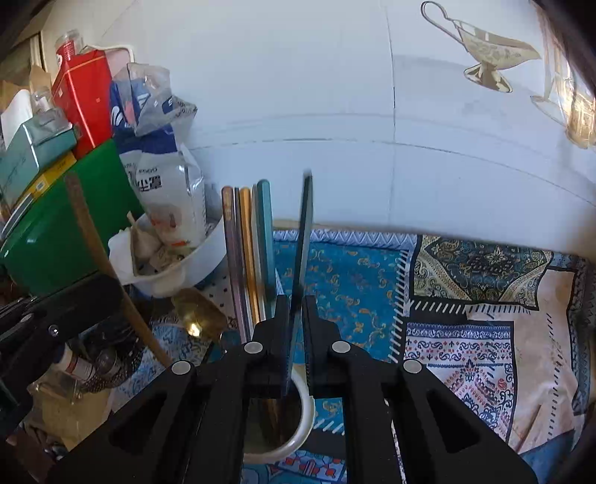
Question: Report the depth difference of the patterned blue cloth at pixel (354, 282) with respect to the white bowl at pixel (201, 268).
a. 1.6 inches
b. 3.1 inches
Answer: a

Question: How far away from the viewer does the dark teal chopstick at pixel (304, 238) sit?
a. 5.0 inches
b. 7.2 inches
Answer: a

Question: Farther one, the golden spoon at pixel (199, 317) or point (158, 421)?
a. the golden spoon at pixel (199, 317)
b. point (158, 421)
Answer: a

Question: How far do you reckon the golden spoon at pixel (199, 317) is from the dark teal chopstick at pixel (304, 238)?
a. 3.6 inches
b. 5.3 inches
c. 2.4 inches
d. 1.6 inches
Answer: a

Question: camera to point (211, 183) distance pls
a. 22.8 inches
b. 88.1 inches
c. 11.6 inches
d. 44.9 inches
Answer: c

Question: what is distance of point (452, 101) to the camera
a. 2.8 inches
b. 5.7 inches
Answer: b

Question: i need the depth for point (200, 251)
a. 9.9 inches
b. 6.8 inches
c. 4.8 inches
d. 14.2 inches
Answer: a

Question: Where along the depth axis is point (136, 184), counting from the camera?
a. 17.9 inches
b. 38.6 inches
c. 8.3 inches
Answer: c

